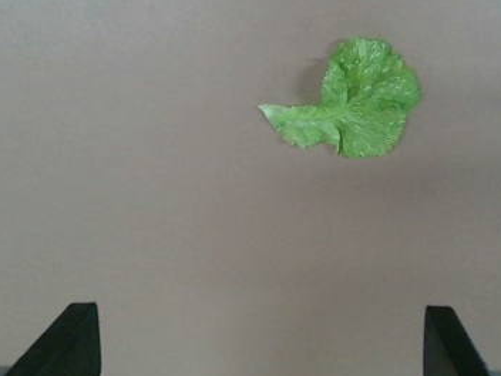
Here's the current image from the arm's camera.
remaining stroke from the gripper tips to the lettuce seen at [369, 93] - 43 centimetres.
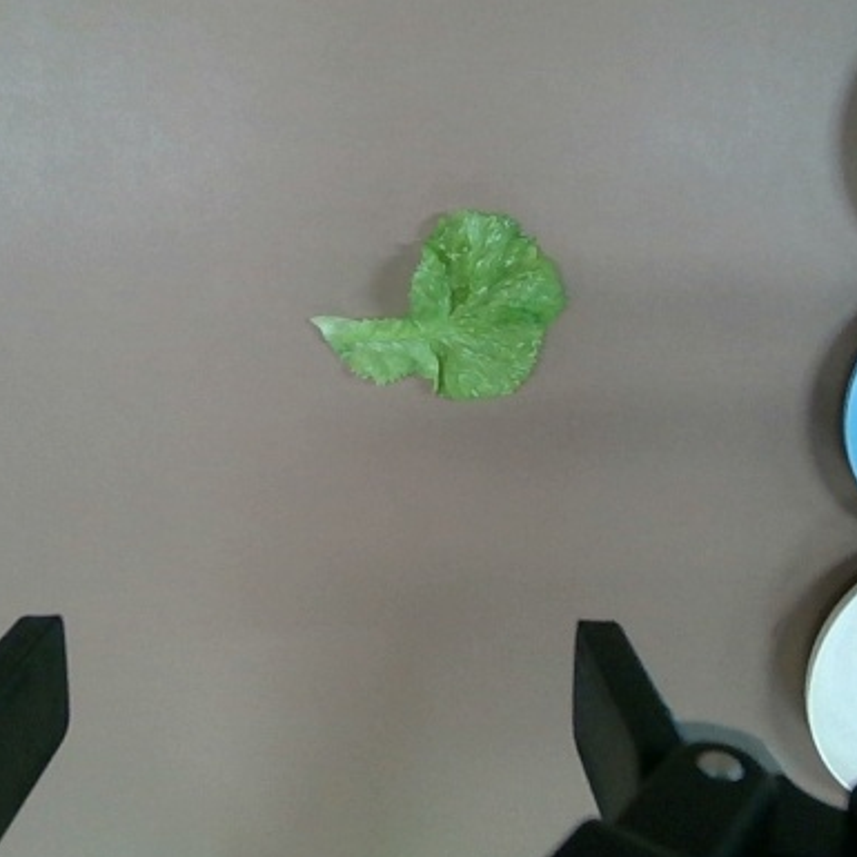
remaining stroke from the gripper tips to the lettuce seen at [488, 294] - 43 centimetres.
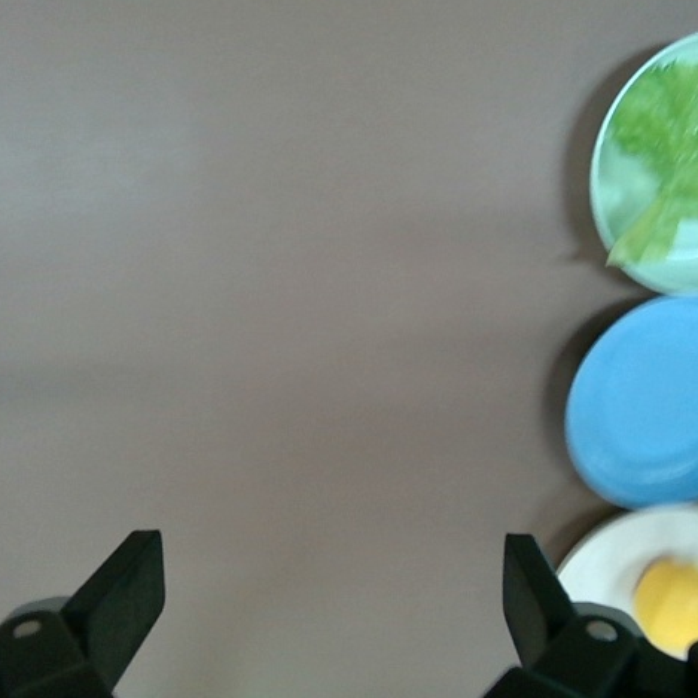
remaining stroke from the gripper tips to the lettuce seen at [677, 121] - 30 centimetres.
